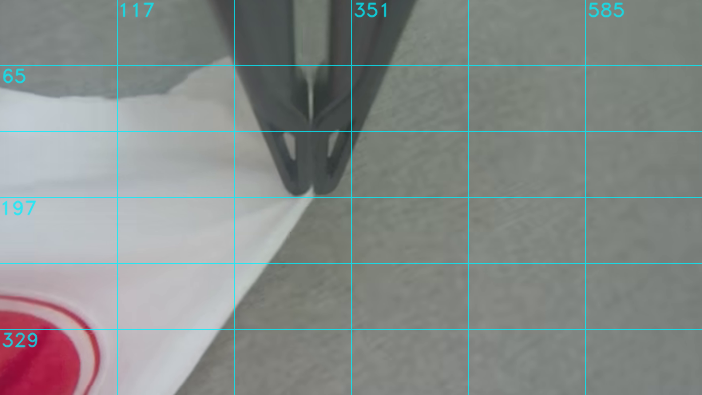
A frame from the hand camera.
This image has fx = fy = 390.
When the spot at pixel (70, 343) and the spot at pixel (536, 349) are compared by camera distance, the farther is the spot at pixel (536, 349).
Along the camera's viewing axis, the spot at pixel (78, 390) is 13 centimeters out.
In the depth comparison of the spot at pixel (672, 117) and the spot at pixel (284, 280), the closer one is the spot at pixel (284, 280).
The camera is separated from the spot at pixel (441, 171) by 17 centimeters.
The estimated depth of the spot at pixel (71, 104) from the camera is 13 centimeters.
